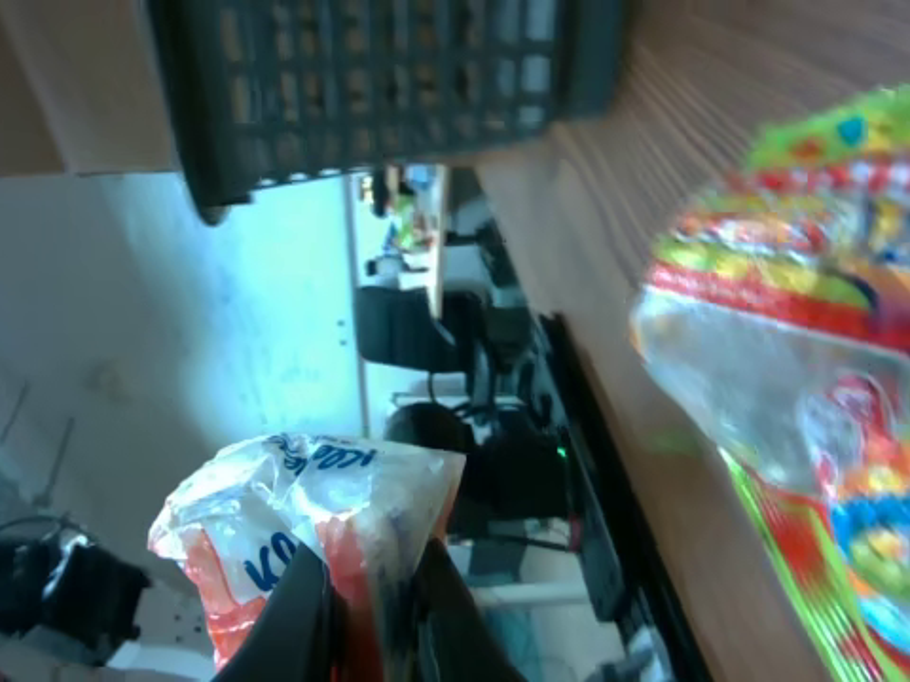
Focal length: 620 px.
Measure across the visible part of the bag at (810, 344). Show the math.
Actual span ≈ 16.8 cm
Opposite edges: (810, 118), (810, 639)
Span in pixels = 639 - 118 = 521 px
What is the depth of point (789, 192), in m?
0.171
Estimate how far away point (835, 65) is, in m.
0.213
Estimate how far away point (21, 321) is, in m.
2.961
